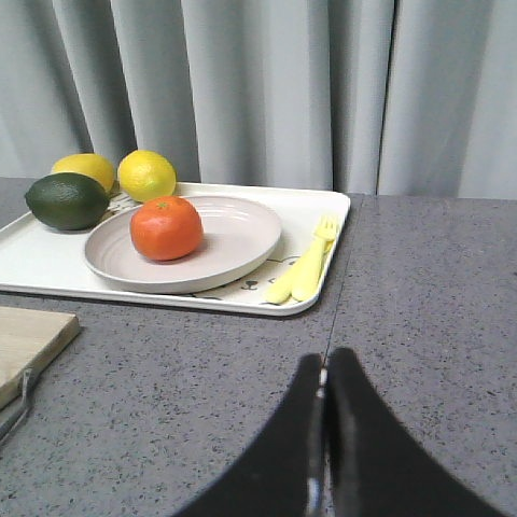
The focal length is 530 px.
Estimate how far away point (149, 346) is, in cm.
43.3
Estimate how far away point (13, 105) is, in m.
0.728
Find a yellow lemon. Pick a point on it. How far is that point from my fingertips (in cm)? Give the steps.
Where the fingertips would meet: pixel (337, 391), depth ≈ 11.7 cm
Yellow lemon: pixel (147, 175), depth ≈ 64.1 cm
Forward = object depth − fingertip depth = 64.1 − 11.7 = 52.4 cm
Right of the fingertips ≈ -21.6 cm
Down from the fingertips ≈ -11.8 cm
Distance = √(forward² + right² + down²) = √(52.4² + (-21.6)² + (-11.8)²) = 57.9 cm
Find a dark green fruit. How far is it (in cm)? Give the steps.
Location: (65, 199)
Edge pixels: (66, 172), (66, 229)
Size in the image = 229 − 172 = 57 px
True size ≈ 6.4 cm
Distance from the camera = focal length × true size / size in the image = 530 × 6.4 / 57 = 59.5 cm
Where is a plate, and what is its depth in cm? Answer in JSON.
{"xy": [242, 231], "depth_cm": 61.1}
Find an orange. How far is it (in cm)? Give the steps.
Location: (166, 226)
Edge pixels: (132, 236), (201, 219)
Size in the image = √((201 − 132)² + (236 − 219)²) = 71 px
True size ≈ 6.8 cm
Distance from the camera = focal length × true size / size in the image = 530 × 6.8 / 71 = 50.8 cm
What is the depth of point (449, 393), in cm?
37.8
